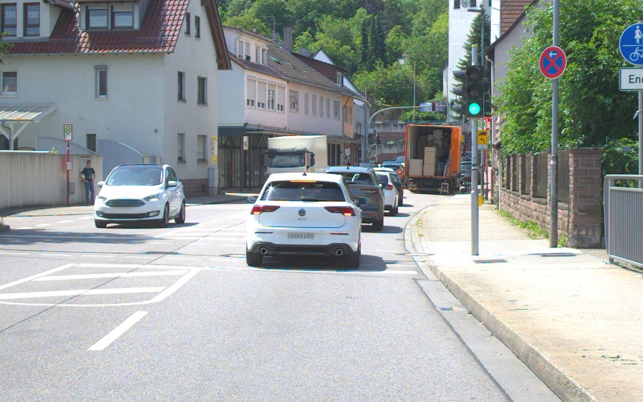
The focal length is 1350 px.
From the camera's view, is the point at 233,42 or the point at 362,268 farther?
the point at 233,42

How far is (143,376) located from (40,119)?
53.1 meters

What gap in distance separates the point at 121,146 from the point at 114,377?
52.0 m

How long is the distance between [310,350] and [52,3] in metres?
54.2

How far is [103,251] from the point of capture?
78.6 ft

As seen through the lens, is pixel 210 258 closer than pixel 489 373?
No

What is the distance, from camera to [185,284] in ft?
56.9

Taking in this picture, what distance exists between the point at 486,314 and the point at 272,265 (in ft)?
21.3

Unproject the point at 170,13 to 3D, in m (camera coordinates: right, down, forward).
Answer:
(-7.10, -8.72, 63.27)

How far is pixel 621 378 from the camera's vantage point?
9.19 m

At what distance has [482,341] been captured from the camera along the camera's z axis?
12321 millimetres

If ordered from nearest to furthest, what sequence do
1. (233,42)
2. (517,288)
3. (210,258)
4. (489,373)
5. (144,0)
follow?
(489,373), (517,288), (210,258), (144,0), (233,42)

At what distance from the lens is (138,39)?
62.2m

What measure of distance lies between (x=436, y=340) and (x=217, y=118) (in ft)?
186

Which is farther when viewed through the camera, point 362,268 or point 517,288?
point 362,268

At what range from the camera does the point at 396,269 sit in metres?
20.4

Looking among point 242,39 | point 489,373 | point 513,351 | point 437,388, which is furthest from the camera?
point 242,39

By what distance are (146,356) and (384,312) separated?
4.51m

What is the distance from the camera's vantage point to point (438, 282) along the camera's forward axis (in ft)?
61.2

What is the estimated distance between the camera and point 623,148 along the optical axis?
23911mm

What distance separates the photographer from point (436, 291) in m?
17.3

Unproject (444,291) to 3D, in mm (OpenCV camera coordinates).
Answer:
(1600, 1164, 17488)

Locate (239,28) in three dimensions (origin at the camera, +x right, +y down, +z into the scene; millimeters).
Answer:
(-4719, -9836, 77520)
